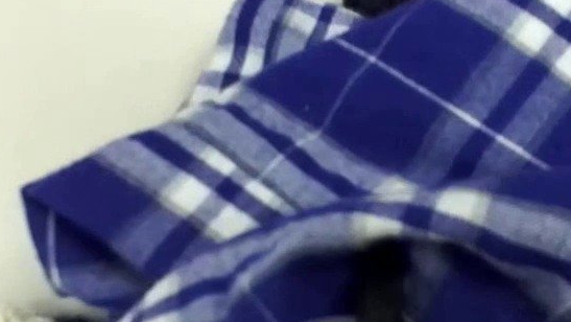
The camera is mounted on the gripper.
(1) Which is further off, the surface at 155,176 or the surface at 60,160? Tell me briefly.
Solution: The surface at 60,160, by depth.
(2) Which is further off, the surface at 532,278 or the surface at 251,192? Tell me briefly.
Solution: The surface at 251,192, by depth.
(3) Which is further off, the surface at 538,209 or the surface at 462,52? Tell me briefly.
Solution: The surface at 462,52, by depth.
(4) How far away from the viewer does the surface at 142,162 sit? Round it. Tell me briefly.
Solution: Its depth is about 19 cm.
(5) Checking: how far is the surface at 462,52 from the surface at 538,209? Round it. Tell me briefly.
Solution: It's about 6 cm.
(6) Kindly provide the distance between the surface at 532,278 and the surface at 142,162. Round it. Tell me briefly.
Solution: That's roughly 9 cm.
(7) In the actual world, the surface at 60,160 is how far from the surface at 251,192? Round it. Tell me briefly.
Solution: About 9 cm.
